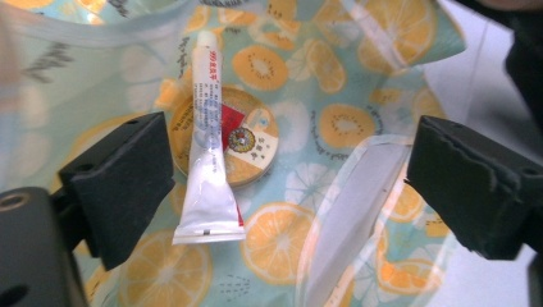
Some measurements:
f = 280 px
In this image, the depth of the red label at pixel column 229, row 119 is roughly 18.4 cm.
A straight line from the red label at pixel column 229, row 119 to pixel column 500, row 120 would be 27.0 cm long.
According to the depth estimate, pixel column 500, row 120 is 27.3 cm from the camera.
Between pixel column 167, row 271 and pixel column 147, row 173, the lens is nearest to pixel column 147, row 173.
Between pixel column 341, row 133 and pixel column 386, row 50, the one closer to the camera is pixel column 386, row 50.
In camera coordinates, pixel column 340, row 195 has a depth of 20.1 cm.
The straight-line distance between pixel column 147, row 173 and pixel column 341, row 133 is 17.1 cm.
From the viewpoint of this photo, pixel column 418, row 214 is 20.5 cm away.
